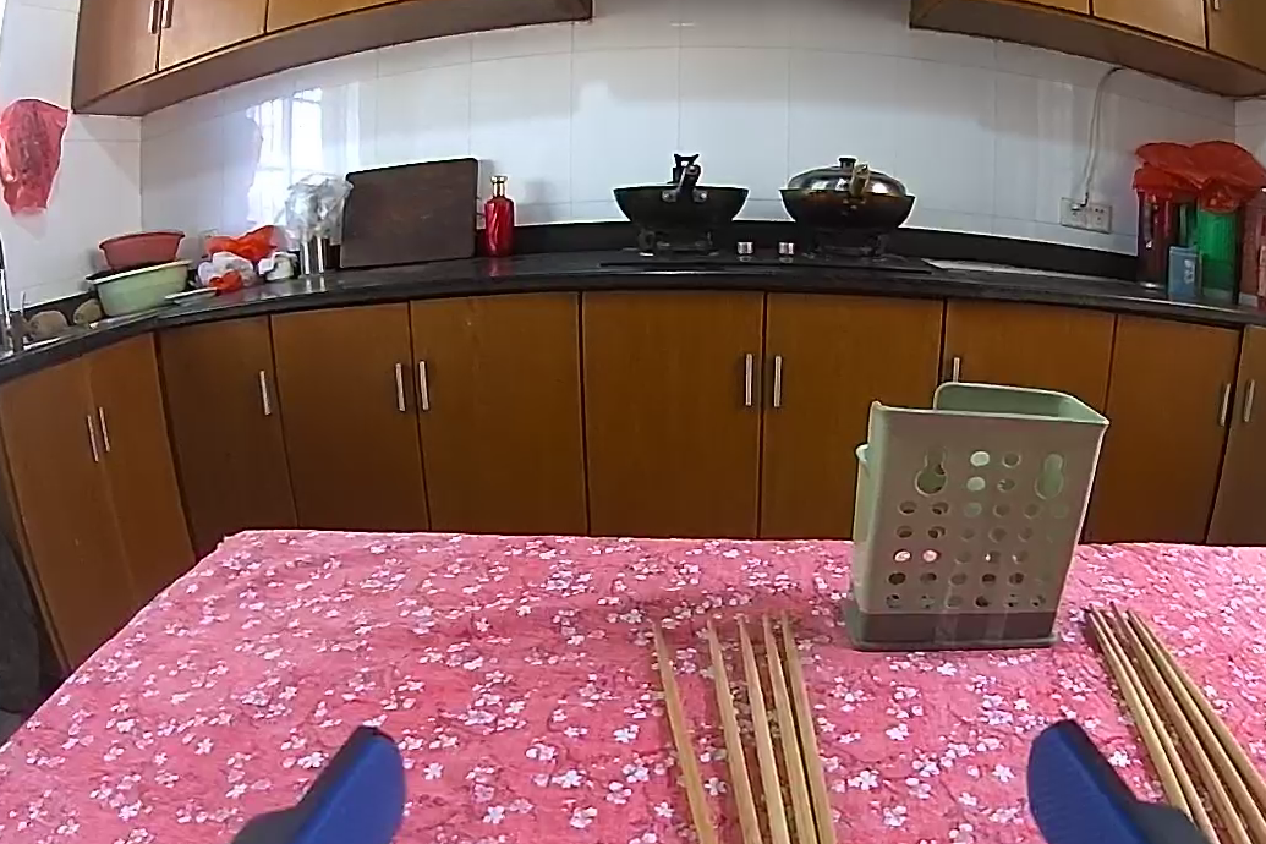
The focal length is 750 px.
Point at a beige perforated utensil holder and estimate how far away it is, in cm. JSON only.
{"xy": [973, 492], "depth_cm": 38.4}
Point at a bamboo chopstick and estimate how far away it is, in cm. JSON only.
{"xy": [722, 674], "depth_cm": 38.8}
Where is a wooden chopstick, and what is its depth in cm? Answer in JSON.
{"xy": [796, 674], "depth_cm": 39.2}
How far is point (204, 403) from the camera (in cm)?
155.2
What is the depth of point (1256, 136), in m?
1.658
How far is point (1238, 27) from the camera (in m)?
1.334
